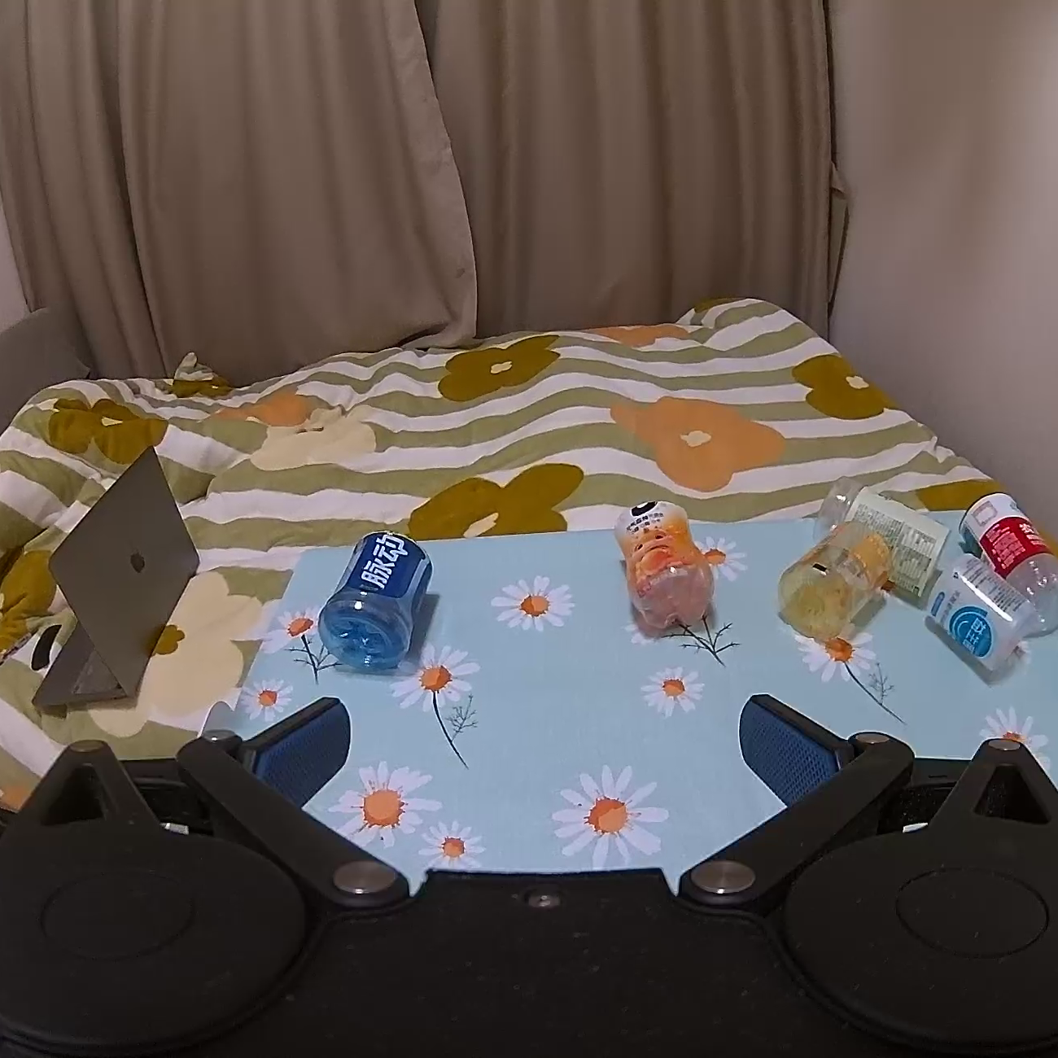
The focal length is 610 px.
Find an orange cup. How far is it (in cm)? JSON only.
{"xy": [663, 580], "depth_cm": 40.3}
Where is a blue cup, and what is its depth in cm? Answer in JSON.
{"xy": [376, 601], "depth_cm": 39.3}
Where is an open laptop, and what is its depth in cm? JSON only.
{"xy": [122, 579], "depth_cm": 63.8}
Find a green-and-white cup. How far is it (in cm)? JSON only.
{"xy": [895, 534], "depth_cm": 41.6}
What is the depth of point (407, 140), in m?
1.076
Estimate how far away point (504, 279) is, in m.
1.439
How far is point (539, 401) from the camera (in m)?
1.067
